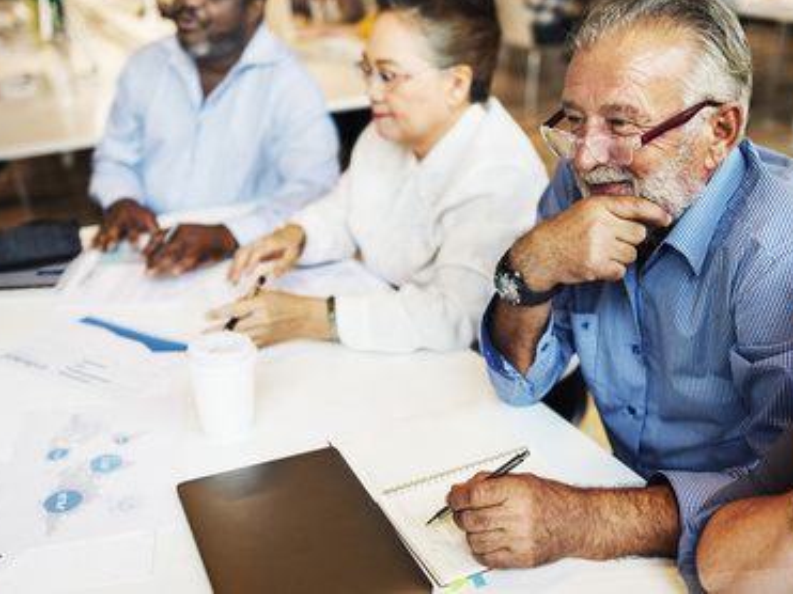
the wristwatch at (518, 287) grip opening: 0.03 m
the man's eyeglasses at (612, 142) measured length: 0.19 m
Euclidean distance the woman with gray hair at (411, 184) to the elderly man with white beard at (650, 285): 0.53 m
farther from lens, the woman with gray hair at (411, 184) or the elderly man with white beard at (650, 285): The woman with gray hair
